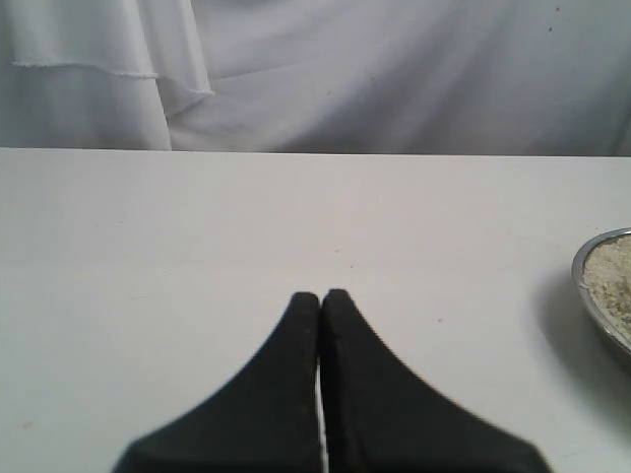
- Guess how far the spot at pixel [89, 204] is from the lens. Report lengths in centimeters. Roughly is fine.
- 54cm
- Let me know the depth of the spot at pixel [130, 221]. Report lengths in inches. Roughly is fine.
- 20in
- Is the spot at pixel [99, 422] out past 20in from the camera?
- no
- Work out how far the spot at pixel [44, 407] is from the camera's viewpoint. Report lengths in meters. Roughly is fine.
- 0.34m
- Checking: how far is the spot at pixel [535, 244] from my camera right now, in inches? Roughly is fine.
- 19in
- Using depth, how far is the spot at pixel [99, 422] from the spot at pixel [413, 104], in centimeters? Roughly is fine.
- 64cm
